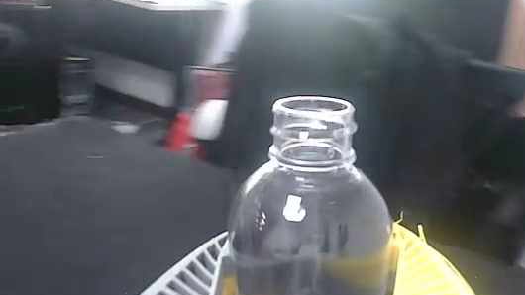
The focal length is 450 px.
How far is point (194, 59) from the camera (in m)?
2.472
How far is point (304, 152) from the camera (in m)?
0.106
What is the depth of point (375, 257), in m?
0.107
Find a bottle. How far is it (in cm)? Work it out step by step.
Position in the image: (311, 224)
Endpoints: (230, 250), (387, 250)
Size in the image = 387 - 230 = 157 px
True size: about 3.8 cm
Depth = focal length * true size / size in the image = 450 * 3.8 / 157 = 10.9 cm
